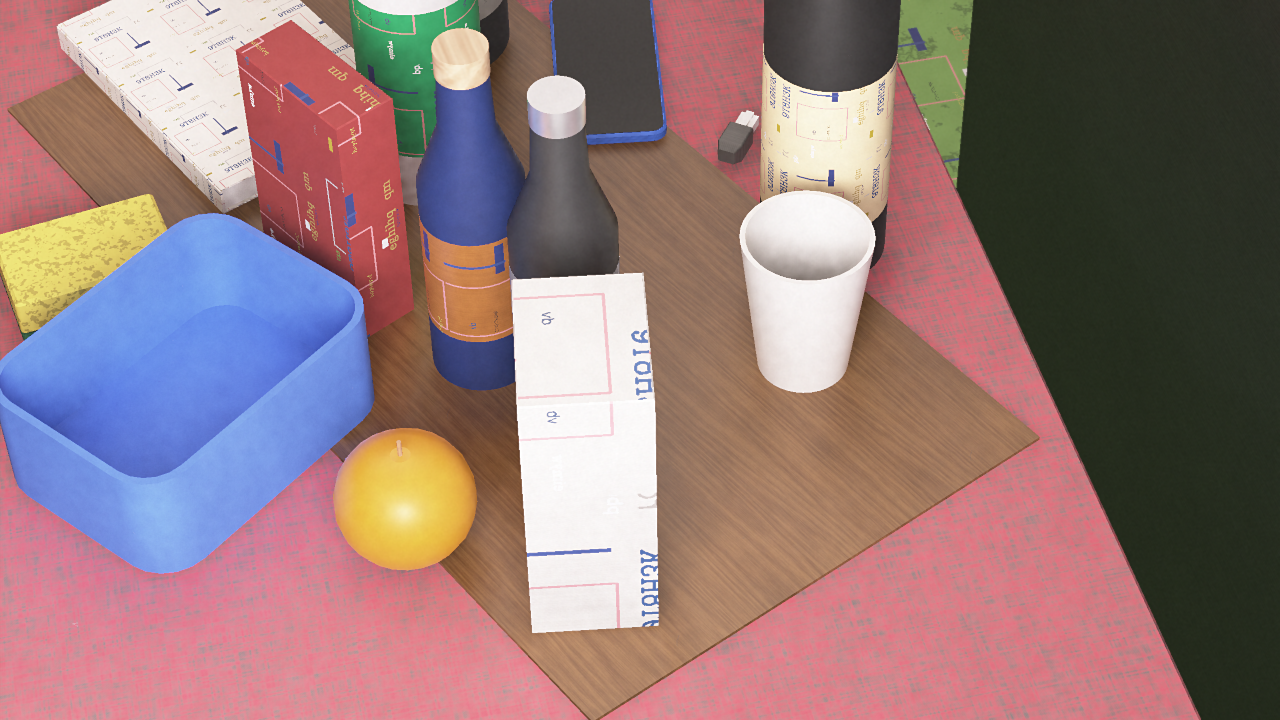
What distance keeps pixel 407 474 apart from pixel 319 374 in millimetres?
98

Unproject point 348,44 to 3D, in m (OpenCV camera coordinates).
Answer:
(-0.187, -0.202, 1.797)

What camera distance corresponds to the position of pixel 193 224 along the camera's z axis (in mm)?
1607

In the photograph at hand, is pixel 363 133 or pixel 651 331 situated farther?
pixel 651 331

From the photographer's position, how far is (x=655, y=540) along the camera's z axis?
1439mm

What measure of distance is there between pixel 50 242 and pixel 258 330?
5.35 inches

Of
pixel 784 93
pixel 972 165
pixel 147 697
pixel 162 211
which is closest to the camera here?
pixel 147 697

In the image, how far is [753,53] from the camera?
1818mm

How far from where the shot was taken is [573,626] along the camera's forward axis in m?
1.486

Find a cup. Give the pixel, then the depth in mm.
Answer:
(802,311), 1547 mm

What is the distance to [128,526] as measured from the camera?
1.498m

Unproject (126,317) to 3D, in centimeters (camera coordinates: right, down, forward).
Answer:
(-29.3, -2.4, 160.0)

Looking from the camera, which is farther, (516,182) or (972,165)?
(972,165)

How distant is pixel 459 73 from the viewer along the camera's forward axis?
4.786ft

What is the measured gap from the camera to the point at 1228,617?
192.9 centimetres

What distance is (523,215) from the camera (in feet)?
4.864

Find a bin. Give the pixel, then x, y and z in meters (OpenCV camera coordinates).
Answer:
(182,386), at (-0.263, 0.015, 1.613)

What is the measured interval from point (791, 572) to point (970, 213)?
3.040ft

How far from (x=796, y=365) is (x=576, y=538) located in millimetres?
214
